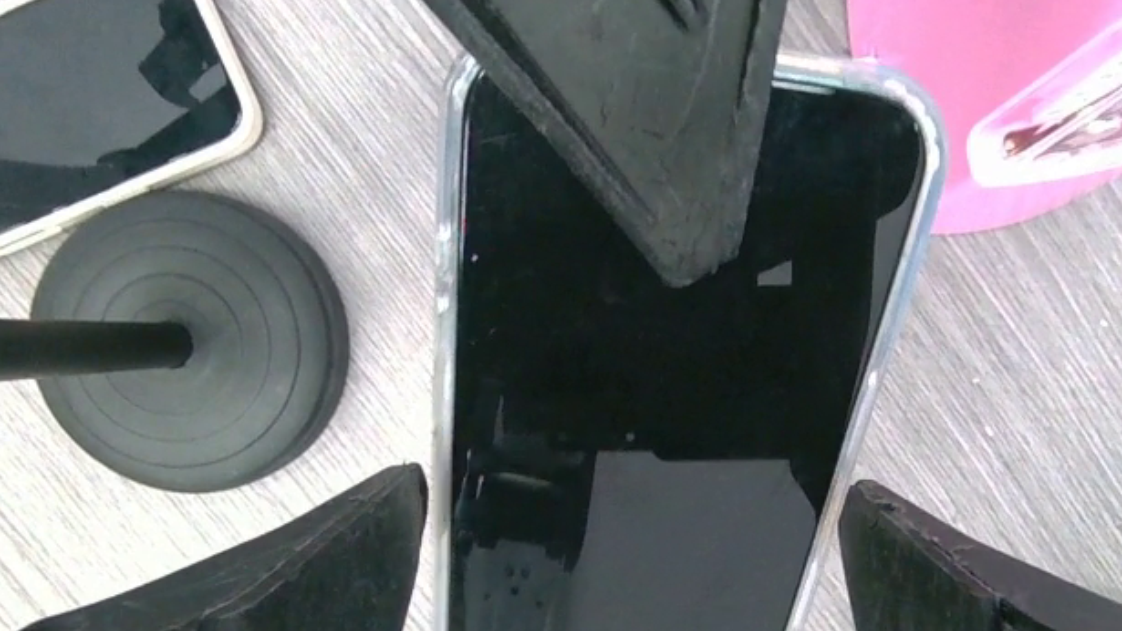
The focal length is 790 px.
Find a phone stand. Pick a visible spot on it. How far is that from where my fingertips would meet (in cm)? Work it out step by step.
Where the fingertips would meet: pixel (626, 489), depth ≈ 14.9 cm
Phone stand: pixel (179, 347), depth ≈ 27.6 cm
Ahead = object depth - fingertip depth = 27.6 - 14.9 = 12.7 cm
Right of the fingertips ≈ -16.0 cm
Down from the fingertips ≈ -3.5 cm
Straight-line distance = sqrt(ahead^2 + right^2 + down^2) = sqrt(12.7^2 + (-16.0)^2 + (-3.5)^2) = 20.7 cm
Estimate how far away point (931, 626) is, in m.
0.101
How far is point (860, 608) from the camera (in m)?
0.134
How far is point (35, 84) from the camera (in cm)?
28.2
